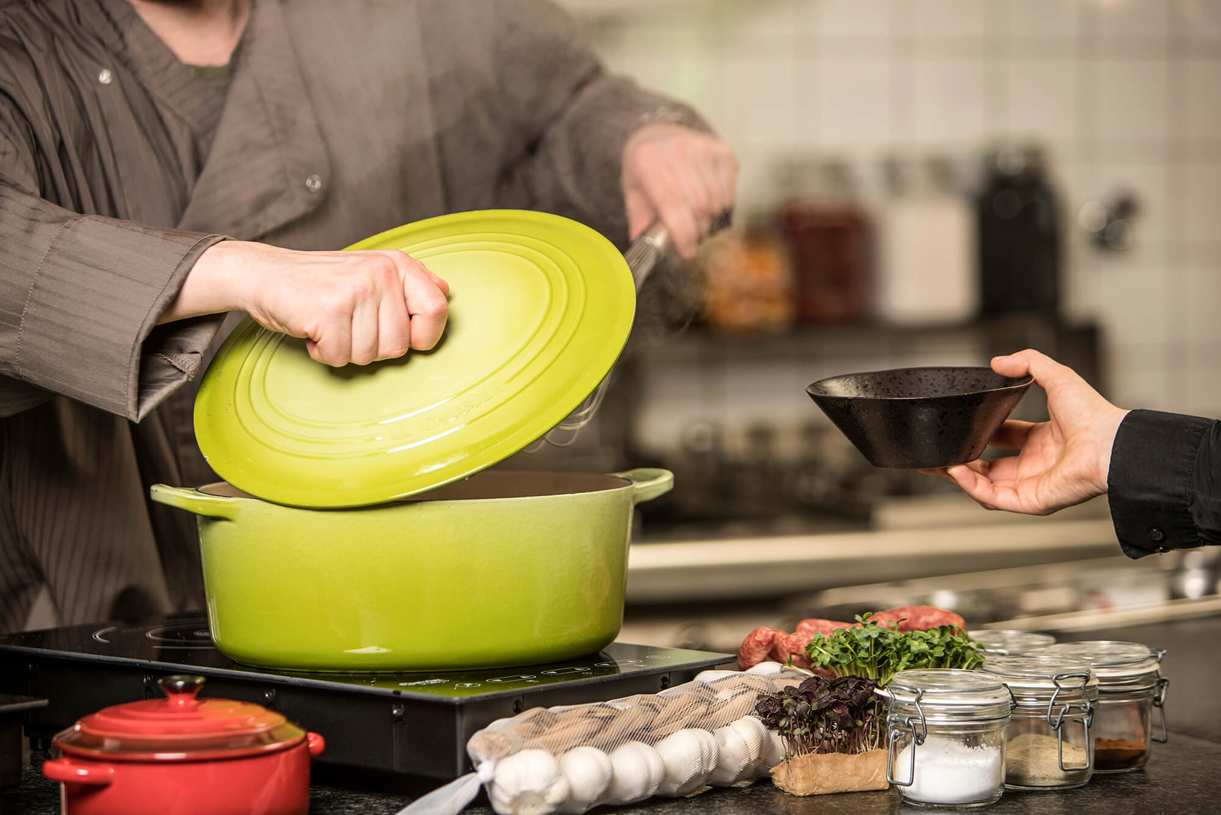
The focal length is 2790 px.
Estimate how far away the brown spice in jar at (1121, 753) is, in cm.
174.1
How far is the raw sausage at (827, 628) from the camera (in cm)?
183.1
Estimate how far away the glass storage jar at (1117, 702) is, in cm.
174.0
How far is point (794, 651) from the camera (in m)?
1.811
